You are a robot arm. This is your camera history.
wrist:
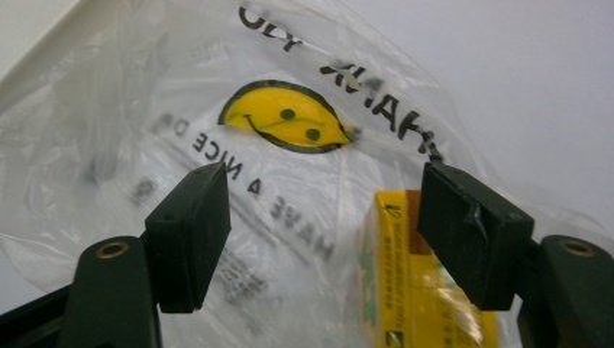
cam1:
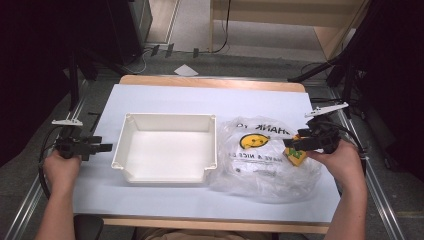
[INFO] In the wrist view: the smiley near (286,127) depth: 25.0 cm.
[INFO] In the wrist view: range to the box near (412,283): 11.0 cm.
